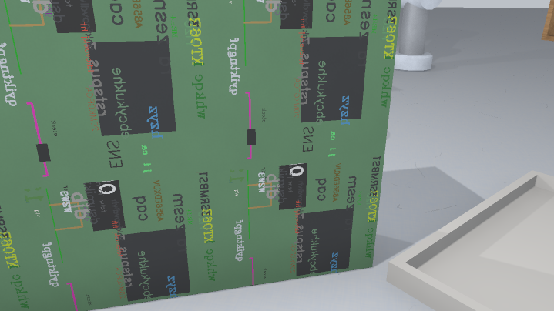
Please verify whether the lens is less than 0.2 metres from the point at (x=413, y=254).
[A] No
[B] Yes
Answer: [A] No
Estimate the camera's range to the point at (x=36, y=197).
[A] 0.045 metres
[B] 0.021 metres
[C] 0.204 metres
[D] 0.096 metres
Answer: [C] 0.204 metres
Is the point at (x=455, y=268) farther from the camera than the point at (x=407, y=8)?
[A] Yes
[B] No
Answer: [B] No
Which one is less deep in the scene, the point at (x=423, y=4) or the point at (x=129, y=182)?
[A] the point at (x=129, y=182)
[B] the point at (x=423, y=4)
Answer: [A] the point at (x=129, y=182)
